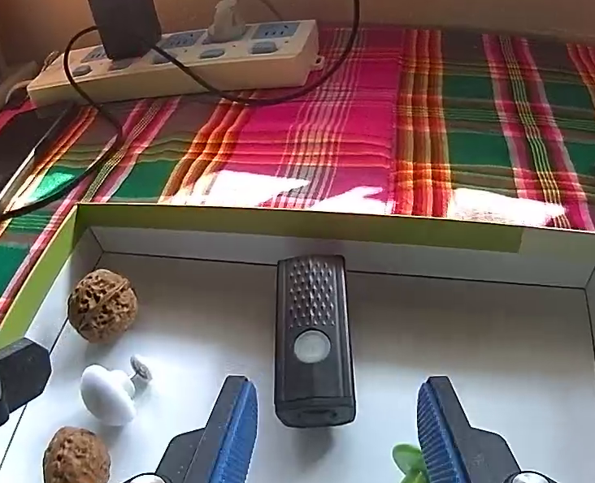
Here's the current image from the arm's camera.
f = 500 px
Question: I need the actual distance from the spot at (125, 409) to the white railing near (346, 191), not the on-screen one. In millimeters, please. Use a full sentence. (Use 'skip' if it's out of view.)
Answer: skip

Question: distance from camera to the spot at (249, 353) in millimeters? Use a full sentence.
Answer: The spot at (249, 353) sits 197 millimeters from the camera.

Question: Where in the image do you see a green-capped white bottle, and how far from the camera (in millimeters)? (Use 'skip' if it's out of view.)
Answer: skip

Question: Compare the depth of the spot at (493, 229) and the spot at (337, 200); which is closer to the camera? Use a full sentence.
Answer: Of the two, the spot at (493, 229) and the spot at (337, 200), the one nearest the camera is the spot at (493, 229).

